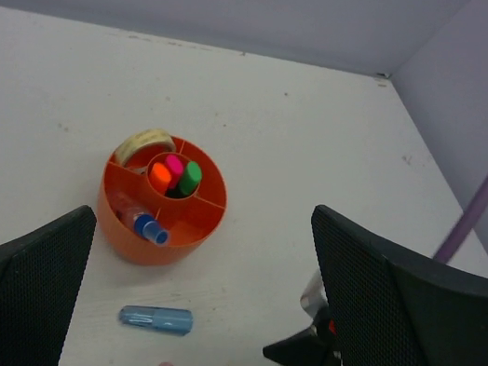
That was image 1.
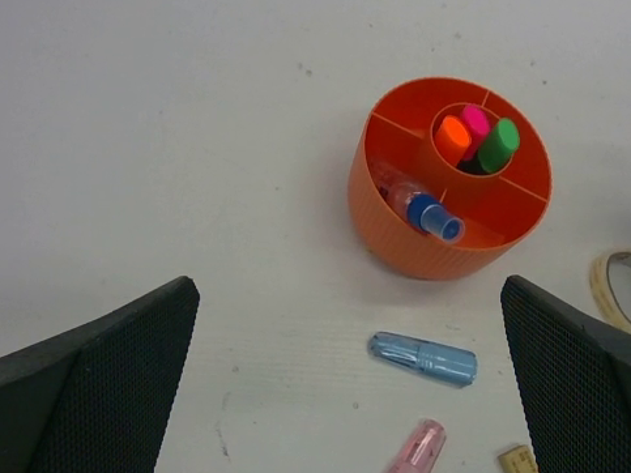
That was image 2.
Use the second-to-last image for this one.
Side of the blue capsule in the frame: left.
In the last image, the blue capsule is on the right.
